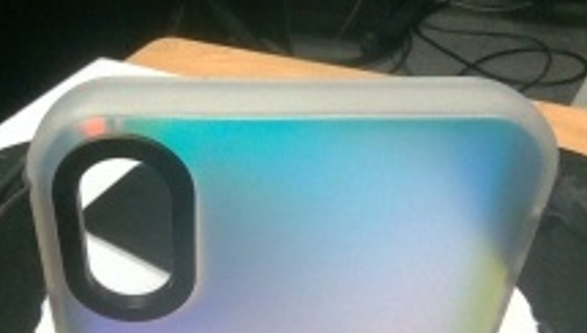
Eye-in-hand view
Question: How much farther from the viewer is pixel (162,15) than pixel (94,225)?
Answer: 3.9 ft

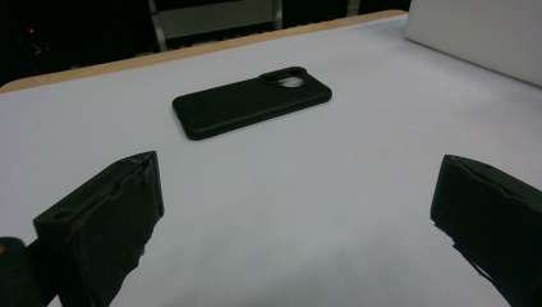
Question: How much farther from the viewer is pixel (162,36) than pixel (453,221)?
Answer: 4.9 ft

